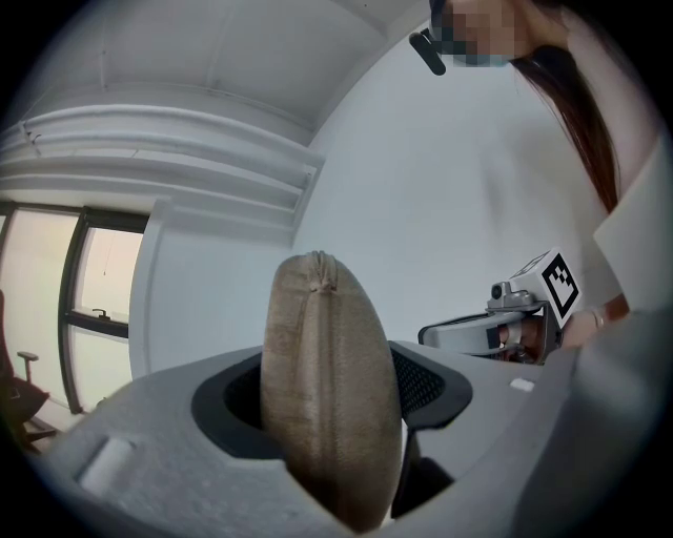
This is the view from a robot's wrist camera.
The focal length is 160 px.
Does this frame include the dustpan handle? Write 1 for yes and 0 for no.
0
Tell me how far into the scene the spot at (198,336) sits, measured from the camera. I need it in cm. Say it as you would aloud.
seventy-one centimetres
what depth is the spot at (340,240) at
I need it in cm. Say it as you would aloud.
seventy centimetres
